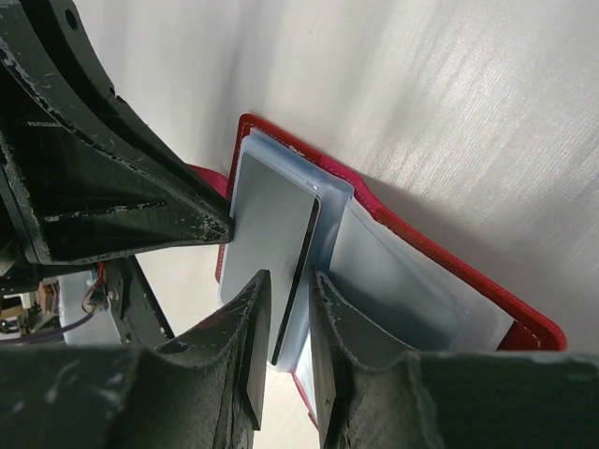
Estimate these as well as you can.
Range to the spot at (399, 389)?
Answer: roughly 0.041 m
Range to the spot at (260, 260)?
Answer: roughly 0.172 m
Range to the spot at (51, 65)?
Answer: roughly 0.131 m
Range to the spot at (340, 333)?
Answer: roughly 0.084 m
Range to the spot at (238, 137)?
Answer: roughly 0.191 m
Range to the spot at (445, 284)?
Answer: roughly 0.108 m
